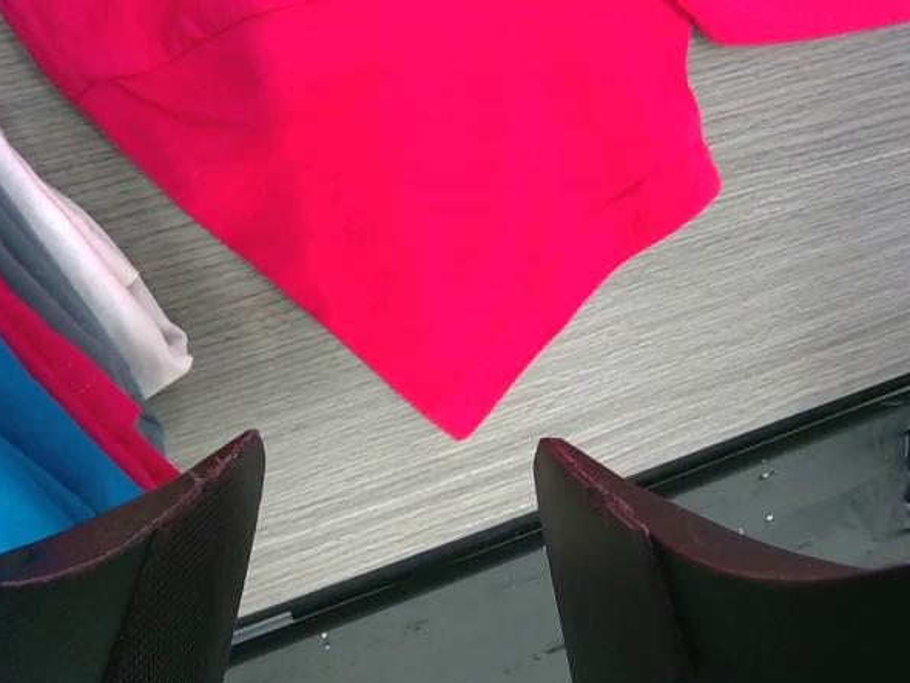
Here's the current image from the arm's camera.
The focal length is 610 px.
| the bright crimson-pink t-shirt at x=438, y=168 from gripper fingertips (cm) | 11 |
